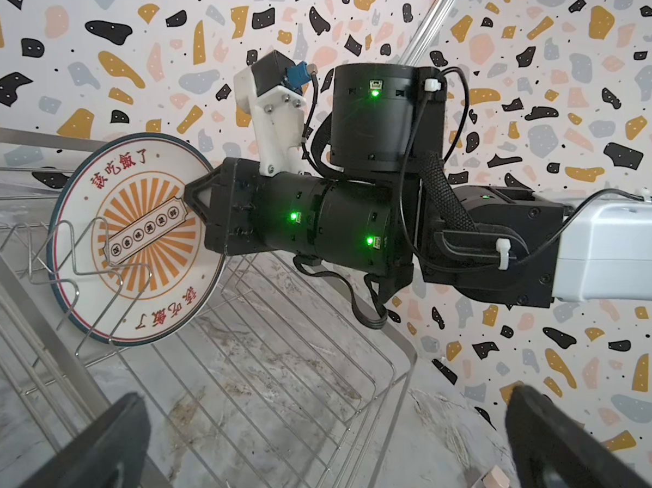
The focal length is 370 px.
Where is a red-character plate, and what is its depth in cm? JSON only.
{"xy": [127, 252], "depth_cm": 33.9}
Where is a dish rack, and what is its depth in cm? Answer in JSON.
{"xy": [273, 388], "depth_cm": 41.2}
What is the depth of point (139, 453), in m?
0.089
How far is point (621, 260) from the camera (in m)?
0.210
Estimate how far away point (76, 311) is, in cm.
32.5
